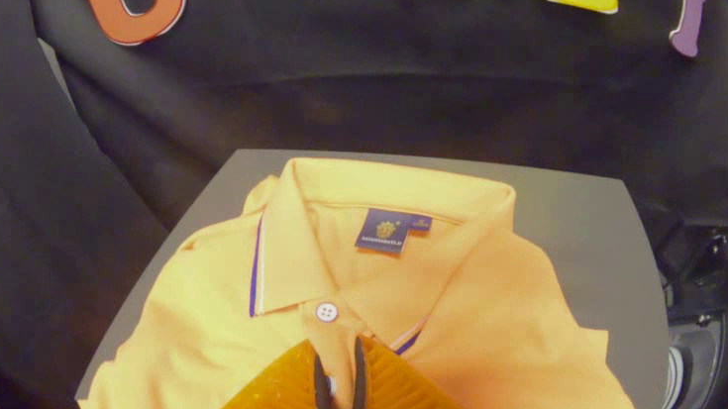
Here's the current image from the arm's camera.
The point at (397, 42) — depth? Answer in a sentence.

In this image, the depth of the point at (397, 42) is roughly 451 mm.

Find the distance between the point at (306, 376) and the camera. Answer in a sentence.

In this image, the depth of the point at (306, 376) is roughly 98 mm.

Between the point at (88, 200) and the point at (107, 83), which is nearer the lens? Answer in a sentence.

Of the point at (107, 83) and the point at (88, 200), the one in front from the camera's view is the point at (107, 83).

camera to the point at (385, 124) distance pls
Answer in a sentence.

The z-distance from the camera to the point at (385, 124) is 581 mm.

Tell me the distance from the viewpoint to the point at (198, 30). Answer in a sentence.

The camera is separated from the point at (198, 30) by 447 mm.

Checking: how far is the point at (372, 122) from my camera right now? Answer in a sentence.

The depth of the point at (372, 122) is 582 mm.

